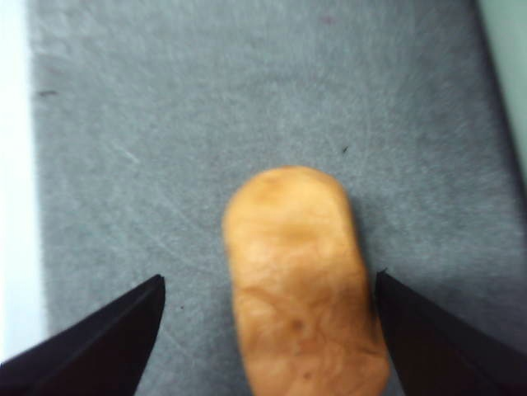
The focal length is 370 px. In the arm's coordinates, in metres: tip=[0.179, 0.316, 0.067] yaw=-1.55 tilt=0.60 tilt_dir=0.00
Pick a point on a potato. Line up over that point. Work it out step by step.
Potato: at (310, 336)
Spot straight below the gripper: (273, 285)
Offset right in the picture ≈ 0.012 m
Offset up in the picture ≈ -0.015 m
Picture right, in the arm's axes = (cos(yaw), sin(yaw)) = (cos(-1.55), sin(-1.55)) = (0.021, -1.000)
Picture up, in the arm's axes = (-sin(yaw), cos(yaw)) = (1.000, 0.021)
Move = offset right × picture right + offset up × picture up = 0.012 × (0.021, -1.000) + (-0.015) × (1.000, 0.021) = (-0.015, -0.012) m
Goal = tip + move = (0.179, 0.316) + (-0.015, -0.012) = (0.164, 0.304) m
Distance to move = √((-0.015)² + (-0.012)²) = 0.019 m
Already lined up (within 0.02 m)? 0.019 < 0.02, so yes
